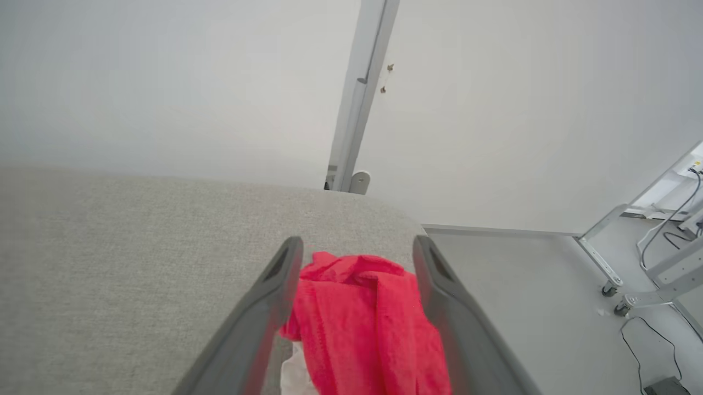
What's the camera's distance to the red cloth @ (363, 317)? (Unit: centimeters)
22.2 cm.
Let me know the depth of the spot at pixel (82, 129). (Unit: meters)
0.393 m.
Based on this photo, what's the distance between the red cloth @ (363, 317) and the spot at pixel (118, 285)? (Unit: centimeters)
21.1 cm.
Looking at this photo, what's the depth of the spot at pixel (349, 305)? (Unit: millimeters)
224 mm.
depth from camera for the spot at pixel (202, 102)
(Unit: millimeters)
414 mm.
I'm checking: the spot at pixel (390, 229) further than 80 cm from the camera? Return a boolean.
False
